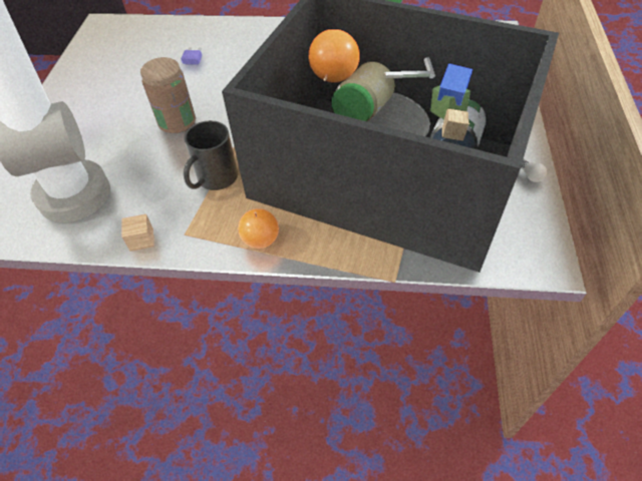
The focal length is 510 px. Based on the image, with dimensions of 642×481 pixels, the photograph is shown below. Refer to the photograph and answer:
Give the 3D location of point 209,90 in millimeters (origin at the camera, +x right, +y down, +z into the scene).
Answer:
(-231, -310, 1062)

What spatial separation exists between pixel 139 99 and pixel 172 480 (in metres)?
0.89

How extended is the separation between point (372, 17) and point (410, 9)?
0.221 ft

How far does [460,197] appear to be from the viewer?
0.67 m

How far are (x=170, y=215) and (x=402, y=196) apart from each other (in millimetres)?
396

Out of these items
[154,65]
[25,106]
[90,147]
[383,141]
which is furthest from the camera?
[90,147]

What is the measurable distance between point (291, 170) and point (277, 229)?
0.09 metres

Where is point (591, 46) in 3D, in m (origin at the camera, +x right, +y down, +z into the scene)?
(0.462, -0.332, 0.880)

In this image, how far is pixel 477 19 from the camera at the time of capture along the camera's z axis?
78.5 centimetres

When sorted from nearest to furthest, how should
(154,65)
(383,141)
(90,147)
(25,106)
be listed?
(383,141), (25,106), (154,65), (90,147)

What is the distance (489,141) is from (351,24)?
1.054 ft

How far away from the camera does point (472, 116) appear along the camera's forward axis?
81.3cm

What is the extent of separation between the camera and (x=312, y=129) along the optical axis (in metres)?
0.69

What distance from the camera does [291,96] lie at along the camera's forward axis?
893 mm

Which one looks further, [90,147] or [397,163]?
[90,147]

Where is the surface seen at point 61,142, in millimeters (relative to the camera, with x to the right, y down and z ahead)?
(-382, -144, 758)

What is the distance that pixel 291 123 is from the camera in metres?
0.69

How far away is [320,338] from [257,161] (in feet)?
2.55

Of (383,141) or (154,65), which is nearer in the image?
(383,141)

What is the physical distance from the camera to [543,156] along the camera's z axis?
915mm

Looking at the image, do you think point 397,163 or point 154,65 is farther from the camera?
point 154,65

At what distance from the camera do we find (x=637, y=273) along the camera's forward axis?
0.69 metres

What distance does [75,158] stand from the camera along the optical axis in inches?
30.99
